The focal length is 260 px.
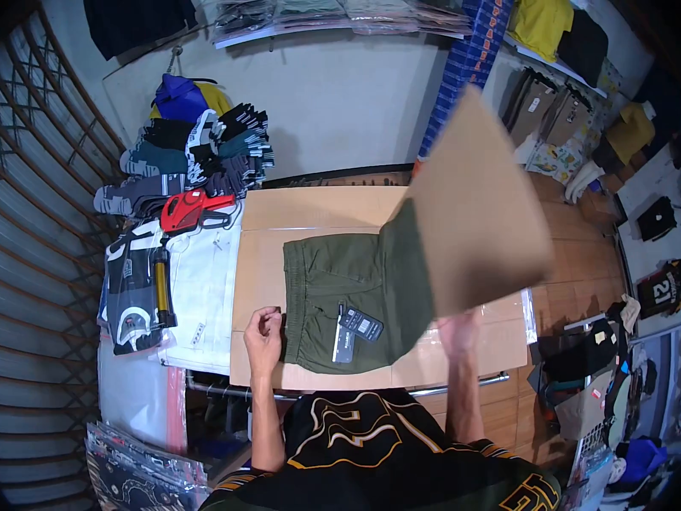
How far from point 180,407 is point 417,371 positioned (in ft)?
2.095

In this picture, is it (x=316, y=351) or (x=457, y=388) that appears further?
(x=316, y=351)

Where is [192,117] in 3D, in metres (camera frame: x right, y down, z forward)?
(-0.671, -0.643, 0.937)

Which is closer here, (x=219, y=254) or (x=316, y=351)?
(x=316, y=351)

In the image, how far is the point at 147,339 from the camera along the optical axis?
517 millimetres

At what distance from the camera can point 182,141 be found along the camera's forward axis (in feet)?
2.426

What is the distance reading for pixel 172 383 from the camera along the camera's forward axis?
557mm

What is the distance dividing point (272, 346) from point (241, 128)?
2.354ft

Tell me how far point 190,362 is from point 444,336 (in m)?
0.570

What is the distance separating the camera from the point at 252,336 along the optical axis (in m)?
0.470

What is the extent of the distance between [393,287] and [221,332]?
0.404m

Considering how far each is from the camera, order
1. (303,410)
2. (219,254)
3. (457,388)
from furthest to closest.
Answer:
(219,254), (303,410), (457,388)

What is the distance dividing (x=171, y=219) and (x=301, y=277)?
0.411 m

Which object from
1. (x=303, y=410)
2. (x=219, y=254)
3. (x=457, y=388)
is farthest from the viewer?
(x=219, y=254)

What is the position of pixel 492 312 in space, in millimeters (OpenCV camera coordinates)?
(384, 141, 568)

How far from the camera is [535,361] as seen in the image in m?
1.331

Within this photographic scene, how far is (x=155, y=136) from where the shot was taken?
0.730m

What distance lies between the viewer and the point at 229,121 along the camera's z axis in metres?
0.788

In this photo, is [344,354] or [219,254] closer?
[344,354]

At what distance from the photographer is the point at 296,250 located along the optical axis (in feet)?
1.928

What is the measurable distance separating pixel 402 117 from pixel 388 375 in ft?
5.102

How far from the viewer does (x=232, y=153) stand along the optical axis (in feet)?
2.446

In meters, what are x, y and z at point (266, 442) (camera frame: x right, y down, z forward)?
(-0.135, 0.349, 0.381)
